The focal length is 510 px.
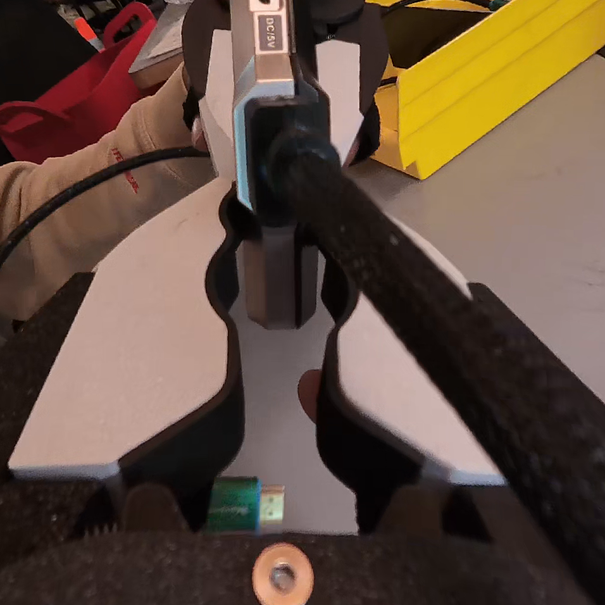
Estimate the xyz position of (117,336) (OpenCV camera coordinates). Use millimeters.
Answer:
(-29, 4, 81)

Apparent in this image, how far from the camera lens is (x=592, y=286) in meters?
0.303

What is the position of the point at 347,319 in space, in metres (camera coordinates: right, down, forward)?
(0.007, 0.002, 0.088)

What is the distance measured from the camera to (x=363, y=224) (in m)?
0.070

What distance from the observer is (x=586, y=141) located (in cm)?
38.4

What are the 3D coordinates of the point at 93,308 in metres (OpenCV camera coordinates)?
(-0.035, 0.000, 0.086)

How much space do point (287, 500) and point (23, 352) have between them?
23.2 cm

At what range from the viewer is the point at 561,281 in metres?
0.313

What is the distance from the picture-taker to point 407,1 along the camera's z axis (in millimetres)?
481

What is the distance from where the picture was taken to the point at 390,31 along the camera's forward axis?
52.5 centimetres

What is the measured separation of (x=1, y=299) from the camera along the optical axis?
0.440 metres

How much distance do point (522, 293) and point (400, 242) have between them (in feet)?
0.911

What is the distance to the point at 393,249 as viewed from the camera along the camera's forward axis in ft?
0.218

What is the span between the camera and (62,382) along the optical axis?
7.5 centimetres
